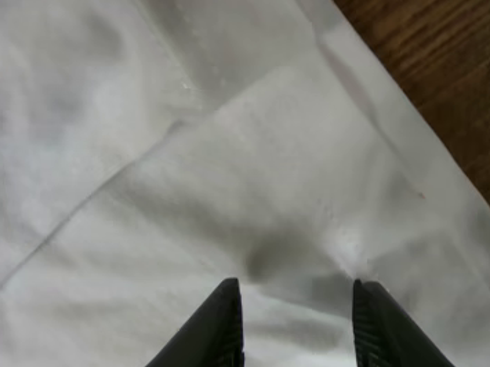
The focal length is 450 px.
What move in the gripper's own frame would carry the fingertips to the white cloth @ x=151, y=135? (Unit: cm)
Left by 4 centimetres, then up by 3 centimetres, then forward by 2 centimetres

